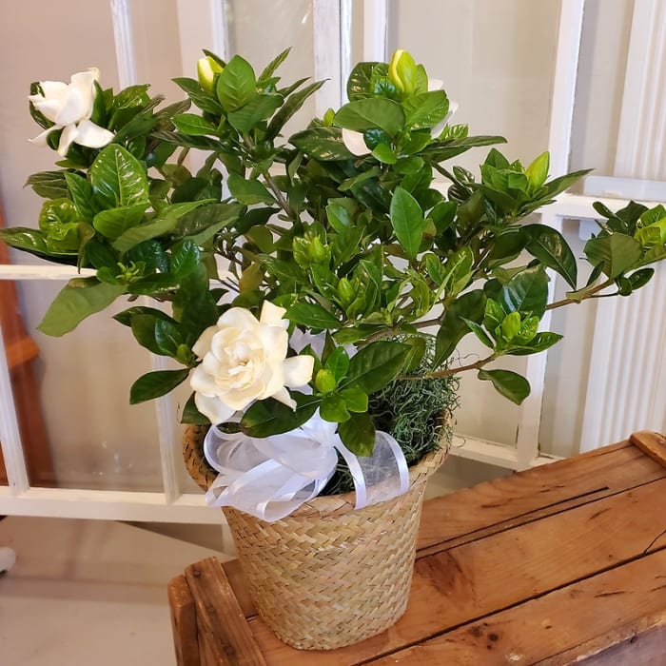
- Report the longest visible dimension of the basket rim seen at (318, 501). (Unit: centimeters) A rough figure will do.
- Approximately 19 centimeters
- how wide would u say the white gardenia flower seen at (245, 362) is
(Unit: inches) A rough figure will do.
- Approximately 3 inches
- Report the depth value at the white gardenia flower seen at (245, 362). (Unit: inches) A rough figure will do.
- Approximately 29 inches
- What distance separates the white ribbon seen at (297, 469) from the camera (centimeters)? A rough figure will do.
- Approximately 86 centimeters
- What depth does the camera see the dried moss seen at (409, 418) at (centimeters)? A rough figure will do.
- Approximately 93 centimeters
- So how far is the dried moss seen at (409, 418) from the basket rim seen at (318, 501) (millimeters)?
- Approximately 115 millimeters
